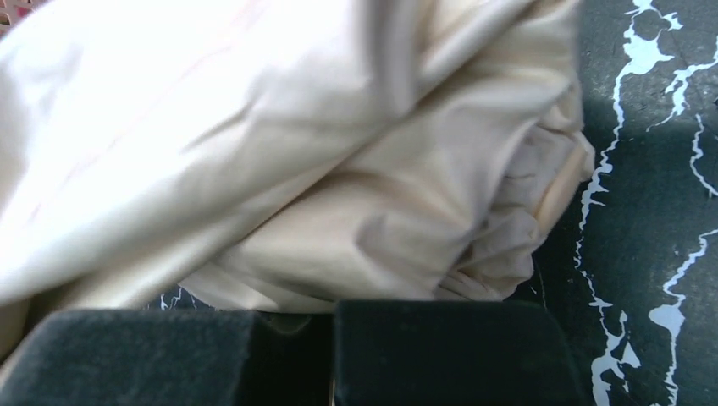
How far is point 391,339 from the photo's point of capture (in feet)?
0.104

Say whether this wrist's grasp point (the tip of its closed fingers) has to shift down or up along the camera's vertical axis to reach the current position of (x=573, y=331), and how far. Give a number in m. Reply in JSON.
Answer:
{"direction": "down", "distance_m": 0.021}

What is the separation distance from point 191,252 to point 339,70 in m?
0.038

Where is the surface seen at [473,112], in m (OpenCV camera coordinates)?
(0.020, -0.016, 0.064)

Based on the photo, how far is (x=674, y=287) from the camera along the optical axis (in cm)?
9.5

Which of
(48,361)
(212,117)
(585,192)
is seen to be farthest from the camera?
(585,192)

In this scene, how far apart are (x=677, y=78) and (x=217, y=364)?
0.384 ft

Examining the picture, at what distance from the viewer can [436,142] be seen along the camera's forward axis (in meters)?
0.062

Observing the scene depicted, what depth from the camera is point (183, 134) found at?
0.056 metres

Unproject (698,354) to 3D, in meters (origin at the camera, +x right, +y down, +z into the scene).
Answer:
(0.087, 0.038, 0.094)

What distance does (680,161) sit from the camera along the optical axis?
0.300 feet

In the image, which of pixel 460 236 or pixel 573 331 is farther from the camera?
pixel 573 331

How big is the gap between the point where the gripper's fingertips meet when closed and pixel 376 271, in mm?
89

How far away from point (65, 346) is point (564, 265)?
0.118 metres

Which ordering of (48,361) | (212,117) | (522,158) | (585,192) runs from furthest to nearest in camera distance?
(585,192)
(522,158)
(212,117)
(48,361)

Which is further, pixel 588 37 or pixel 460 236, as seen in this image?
pixel 588 37

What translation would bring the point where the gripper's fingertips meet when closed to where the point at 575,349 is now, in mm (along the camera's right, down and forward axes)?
(74, 26, -38)

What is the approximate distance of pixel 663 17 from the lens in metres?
0.090

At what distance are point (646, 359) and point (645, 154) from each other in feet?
0.185

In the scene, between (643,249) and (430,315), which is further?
(643,249)

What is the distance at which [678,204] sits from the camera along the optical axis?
9.3cm

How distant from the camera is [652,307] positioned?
0.323 ft

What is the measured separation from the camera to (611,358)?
106 millimetres

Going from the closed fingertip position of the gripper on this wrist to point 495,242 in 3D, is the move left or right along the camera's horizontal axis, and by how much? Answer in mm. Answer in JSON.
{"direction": "right", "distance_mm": 38}

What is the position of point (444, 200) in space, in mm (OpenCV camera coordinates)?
(15, -1, 63)
